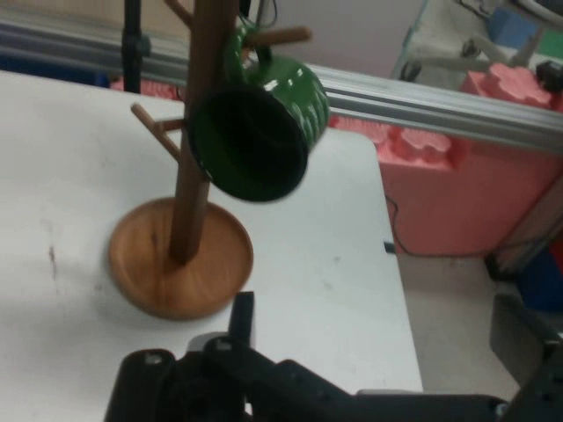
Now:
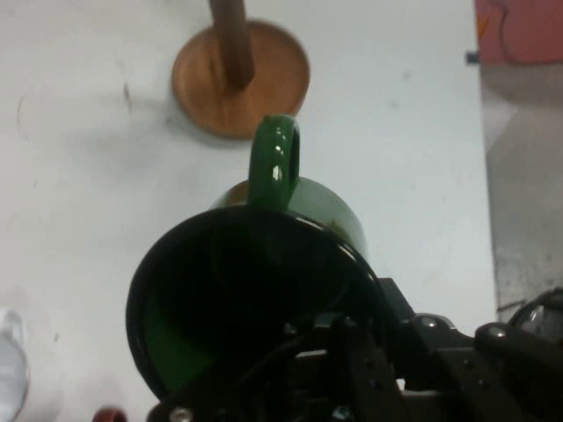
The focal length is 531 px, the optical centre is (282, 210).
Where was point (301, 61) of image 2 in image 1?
[244, 245]
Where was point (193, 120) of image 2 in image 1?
[127, 294]
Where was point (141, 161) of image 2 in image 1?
[60, 336]
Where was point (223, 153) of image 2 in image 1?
[157, 333]
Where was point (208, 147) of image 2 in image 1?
[142, 325]
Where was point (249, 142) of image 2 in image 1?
[187, 325]
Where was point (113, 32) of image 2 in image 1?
[43, 192]
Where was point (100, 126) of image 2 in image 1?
[15, 292]
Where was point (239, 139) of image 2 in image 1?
[176, 320]
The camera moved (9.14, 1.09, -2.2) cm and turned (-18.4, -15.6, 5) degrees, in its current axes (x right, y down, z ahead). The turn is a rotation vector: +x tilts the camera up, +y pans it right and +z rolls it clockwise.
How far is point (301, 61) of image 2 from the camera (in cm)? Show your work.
In image 1: (244, 245)
Lens distortion: small
Without the rotation = (244, 245) rotated by (18.4, 15.6, -5) degrees = (388, 66)
Disparity in x = 388 - 301 = 87 px
Pixels from centre = 388 - 282 = 106 px
Depth = (focal length × move right - pixels from centre × move ahead) / disparity = (531 × 9.14 - 106 × (-2.2)) / 87 = (4853.34 - (-233.2)) / 87 = 5086.54 / 87 = 58.5 cm
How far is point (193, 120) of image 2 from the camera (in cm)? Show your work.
In image 1: (127, 294)
Lens distortion: small
Without the rotation = (127, 294) rotated by (18.4, 15.6, -5) degrees = (277, 128)
Disparity in x = 277 - 193 = 84 px
Pixels from centre = 277 - 282 = -5 px
Depth = (focal length × move right - pixels from centre × move ahead) / disparity = (531 × 9.14 - (-5) × (-2.2)) / 84 = (4853.34 - 11) / 84 = 4842.34 / 84 = 57.6 cm
